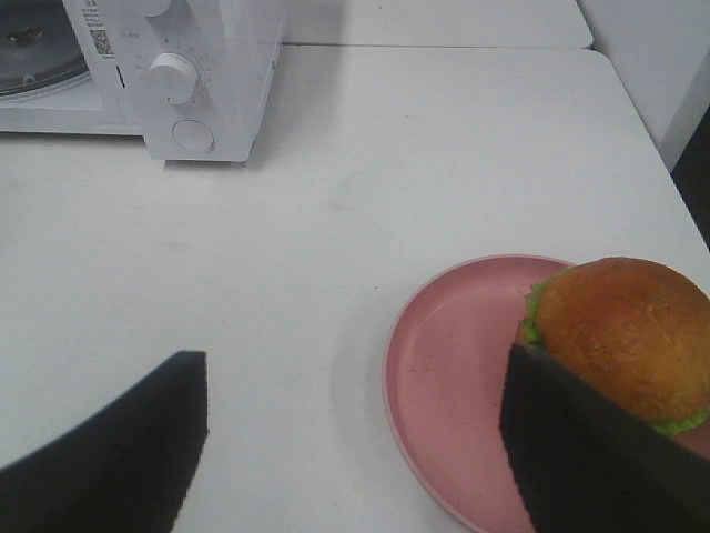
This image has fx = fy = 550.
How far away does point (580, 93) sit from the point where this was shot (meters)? 0.629 m
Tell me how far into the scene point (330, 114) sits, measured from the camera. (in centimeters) 60.2 cm
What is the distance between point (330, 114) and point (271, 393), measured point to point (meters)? 0.329 m
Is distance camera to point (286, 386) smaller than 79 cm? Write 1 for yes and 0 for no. 1
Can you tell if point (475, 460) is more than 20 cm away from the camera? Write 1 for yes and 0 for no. 1
